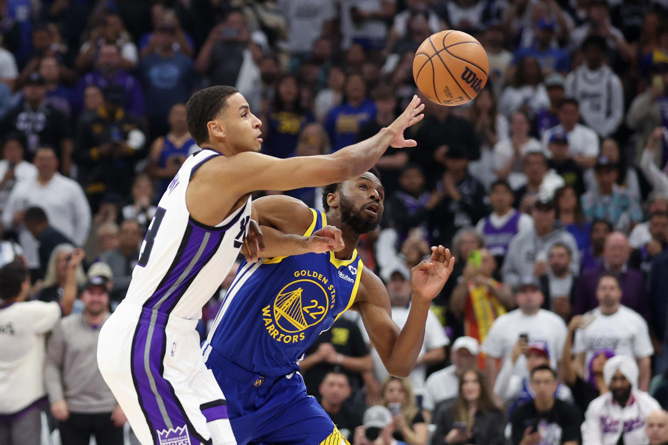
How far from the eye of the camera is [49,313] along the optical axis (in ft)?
64.2

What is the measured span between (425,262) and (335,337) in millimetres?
9656

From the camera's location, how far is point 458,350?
2122 centimetres

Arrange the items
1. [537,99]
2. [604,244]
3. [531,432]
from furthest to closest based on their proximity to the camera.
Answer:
1. [537,99]
2. [604,244]
3. [531,432]

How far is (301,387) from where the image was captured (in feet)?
39.5

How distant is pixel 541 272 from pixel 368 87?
24.3 feet

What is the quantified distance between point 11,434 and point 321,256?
8.02 metres

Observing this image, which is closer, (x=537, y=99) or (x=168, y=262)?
(x=168, y=262)

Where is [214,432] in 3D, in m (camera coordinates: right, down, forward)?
(-0.64, 1.12, 9.91)

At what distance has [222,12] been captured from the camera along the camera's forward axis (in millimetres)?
34187

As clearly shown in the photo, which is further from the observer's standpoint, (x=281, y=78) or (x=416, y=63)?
(x=281, y=78)

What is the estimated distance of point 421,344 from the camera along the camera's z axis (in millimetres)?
12266

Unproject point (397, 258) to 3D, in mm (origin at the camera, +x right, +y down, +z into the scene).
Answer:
(811, 466, 23797)

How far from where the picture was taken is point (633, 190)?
27281 millimetres

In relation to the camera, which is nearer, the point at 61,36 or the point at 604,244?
the point at 604,244

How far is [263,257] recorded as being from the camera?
11.5 metres

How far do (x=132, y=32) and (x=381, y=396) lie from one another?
1433 cm

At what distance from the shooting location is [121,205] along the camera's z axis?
1034 inches

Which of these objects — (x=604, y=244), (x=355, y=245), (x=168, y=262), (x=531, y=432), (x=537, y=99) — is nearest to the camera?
(x=168, y=262)

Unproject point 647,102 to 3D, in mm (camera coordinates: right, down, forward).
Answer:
(5029, -1926, 29703)

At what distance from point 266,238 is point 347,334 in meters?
10.4

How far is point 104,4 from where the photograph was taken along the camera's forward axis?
3253 centimetres

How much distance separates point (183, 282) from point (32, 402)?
9.82 metres
